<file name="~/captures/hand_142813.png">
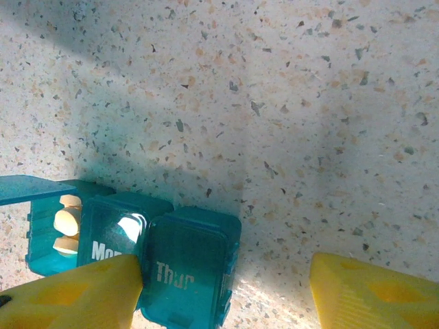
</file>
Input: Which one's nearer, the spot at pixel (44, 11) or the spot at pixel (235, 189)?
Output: The spot at pixel (235, 189).
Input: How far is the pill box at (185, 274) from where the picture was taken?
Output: Approximately 0.087 m.
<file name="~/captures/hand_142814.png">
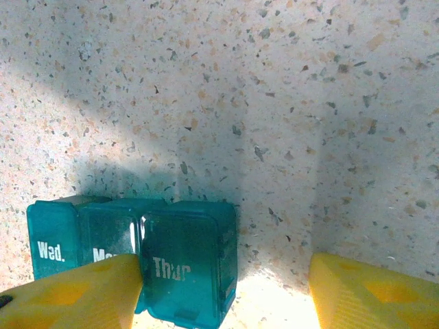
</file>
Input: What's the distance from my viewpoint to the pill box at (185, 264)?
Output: Approximately 0.086 m.
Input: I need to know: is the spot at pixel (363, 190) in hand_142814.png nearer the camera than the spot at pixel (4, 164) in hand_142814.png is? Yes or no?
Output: Yes.
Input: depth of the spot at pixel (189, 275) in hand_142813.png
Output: Approximately 0.087 m.
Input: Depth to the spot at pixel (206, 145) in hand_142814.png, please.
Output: Approximately 0.105 m.
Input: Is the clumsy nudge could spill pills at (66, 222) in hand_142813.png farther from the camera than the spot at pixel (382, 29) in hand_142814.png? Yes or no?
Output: Yes.
